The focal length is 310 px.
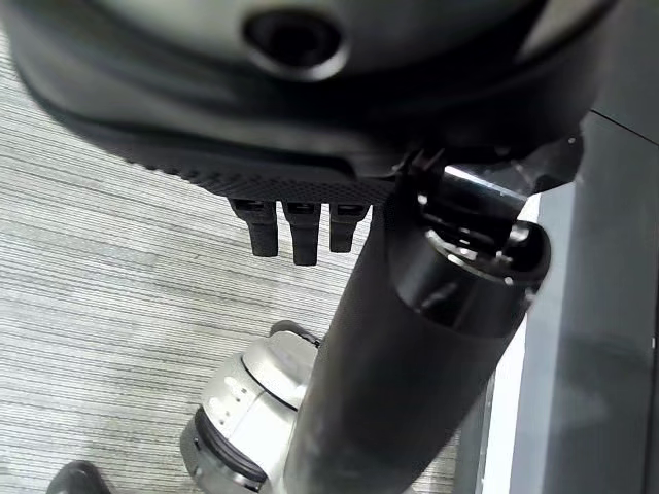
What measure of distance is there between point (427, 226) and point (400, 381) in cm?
3.5

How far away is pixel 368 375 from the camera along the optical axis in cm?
7.5

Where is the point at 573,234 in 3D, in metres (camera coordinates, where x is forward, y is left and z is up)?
(0.527, -0.385, 0.042)

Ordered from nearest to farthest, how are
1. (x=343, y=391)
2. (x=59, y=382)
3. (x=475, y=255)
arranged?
(x=475, y=255), (x=343, y=391), (x=59, y=382)

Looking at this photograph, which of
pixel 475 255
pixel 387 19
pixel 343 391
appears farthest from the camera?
pixel 343 391

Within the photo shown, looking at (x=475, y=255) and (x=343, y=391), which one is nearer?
(x=475, y=255)

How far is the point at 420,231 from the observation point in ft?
0.201

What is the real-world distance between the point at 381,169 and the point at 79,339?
1.999ft

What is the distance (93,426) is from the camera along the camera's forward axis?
48.2cm

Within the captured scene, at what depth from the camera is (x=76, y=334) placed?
0.482m

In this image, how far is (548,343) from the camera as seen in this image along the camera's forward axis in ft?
1.658

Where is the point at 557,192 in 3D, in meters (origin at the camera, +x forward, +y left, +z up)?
(0.522, -0.355, 0.110)

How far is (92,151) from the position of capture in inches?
19.70

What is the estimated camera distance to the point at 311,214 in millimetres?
126

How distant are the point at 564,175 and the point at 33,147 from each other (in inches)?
27.23

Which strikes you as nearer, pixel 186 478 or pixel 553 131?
pixel 553 131

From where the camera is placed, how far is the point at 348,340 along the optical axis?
3.06 inches

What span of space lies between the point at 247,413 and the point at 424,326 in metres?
0.200

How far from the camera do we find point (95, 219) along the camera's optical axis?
49.7 cm

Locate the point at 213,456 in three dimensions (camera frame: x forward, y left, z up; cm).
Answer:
(21.3, 8.9, -13.4)

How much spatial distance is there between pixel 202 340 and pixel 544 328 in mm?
562

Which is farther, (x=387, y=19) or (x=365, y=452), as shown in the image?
(x=365, y=452)

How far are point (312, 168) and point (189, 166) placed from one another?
0.025 meters
